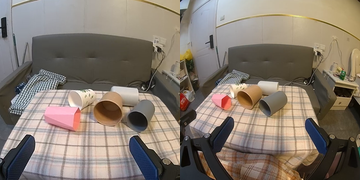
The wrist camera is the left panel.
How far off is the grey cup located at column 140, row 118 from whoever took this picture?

~36.3 centimeters

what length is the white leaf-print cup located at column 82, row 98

~9.9 centimeters

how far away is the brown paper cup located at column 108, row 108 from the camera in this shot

~40.1 centimeters

